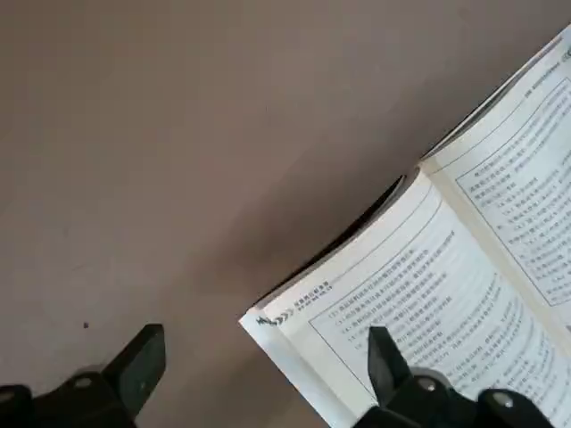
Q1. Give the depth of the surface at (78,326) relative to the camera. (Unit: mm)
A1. 220

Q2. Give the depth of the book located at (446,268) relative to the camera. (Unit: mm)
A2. 213

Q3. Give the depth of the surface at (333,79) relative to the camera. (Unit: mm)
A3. 237

